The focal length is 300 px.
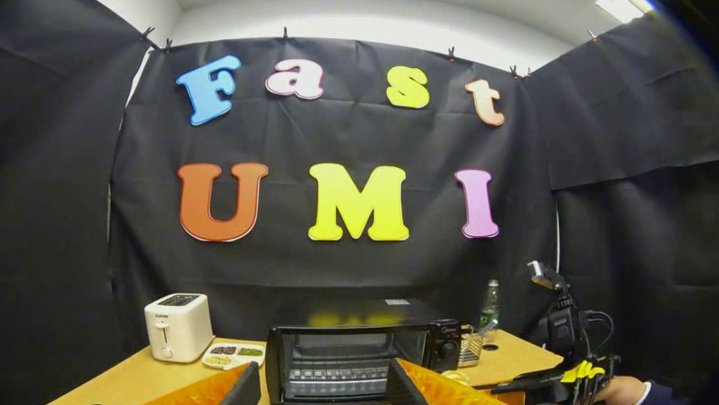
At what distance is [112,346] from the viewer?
628mm

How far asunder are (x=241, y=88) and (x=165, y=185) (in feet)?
1.783

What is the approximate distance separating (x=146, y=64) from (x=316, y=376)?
4.982ft

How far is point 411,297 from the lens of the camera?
3.117 feet

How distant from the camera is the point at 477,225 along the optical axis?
1.047m

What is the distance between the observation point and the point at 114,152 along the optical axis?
81.5cm

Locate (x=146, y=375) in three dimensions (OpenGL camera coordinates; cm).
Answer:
(-46.2, -41.3, -39.3)

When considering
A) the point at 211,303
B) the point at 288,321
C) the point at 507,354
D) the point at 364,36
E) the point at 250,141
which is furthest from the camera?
the point at 364,36

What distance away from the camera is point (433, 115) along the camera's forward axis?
1.180 meters

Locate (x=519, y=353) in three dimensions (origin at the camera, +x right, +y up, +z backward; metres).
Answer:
(0.468, -0.451, -0.618)

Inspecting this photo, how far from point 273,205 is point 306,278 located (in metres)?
0.302

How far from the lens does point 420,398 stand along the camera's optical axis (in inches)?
3.62

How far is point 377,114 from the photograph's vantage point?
1.138m

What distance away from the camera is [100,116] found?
2.304ft

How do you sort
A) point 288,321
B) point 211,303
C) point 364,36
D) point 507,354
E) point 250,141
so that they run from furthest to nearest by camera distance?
point 364,36, point 250,141, point 211,303, point 507,354, point 288,321

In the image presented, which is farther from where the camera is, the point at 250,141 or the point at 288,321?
the point at 250,141

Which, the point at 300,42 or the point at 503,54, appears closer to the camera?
the point at 300,42

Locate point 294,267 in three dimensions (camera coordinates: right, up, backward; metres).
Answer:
(-0.213, -0.241, -0.915)

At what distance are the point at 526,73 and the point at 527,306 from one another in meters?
1.496

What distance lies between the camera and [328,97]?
1117mm

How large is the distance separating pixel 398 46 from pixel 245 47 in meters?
0.724

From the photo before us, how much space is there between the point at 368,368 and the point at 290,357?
0.181 meters

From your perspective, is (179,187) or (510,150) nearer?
(179,187)
